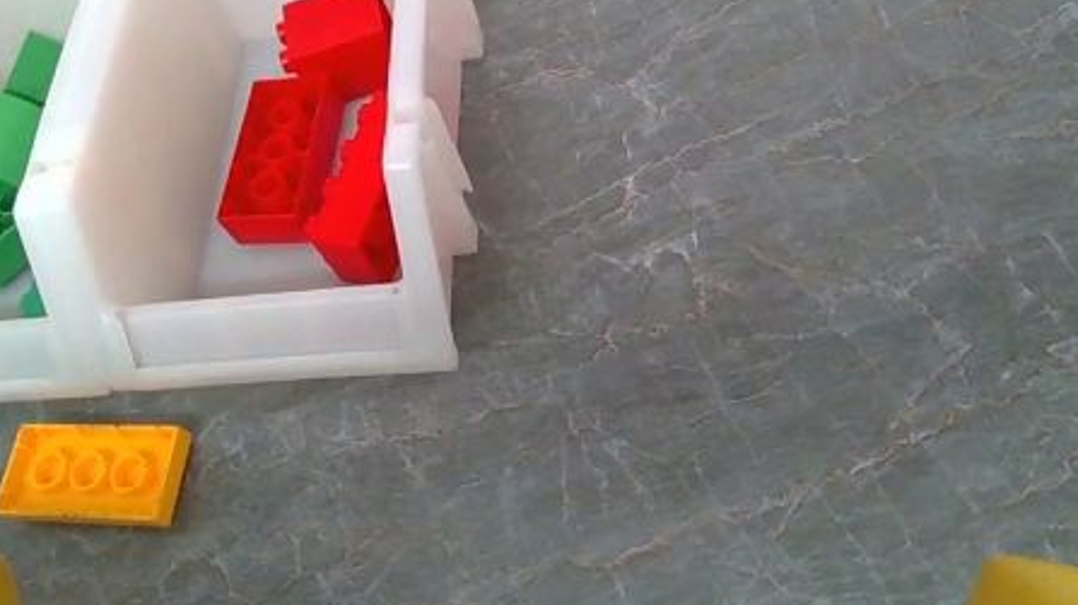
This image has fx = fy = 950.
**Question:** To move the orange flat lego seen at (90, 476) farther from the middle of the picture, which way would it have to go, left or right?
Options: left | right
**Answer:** left

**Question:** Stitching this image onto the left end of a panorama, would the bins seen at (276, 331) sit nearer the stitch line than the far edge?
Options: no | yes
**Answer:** no

